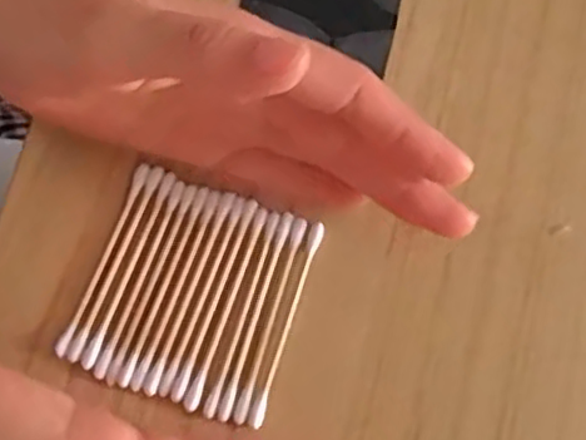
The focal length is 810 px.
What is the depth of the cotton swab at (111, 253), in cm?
27.5
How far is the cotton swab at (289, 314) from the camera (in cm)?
26.7
